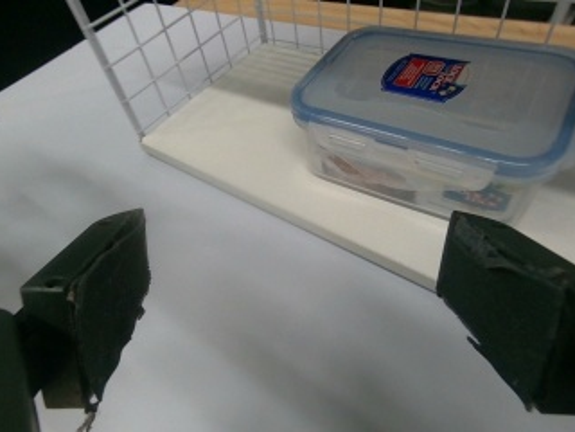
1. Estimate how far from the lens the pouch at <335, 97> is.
I can't see the pouch here.
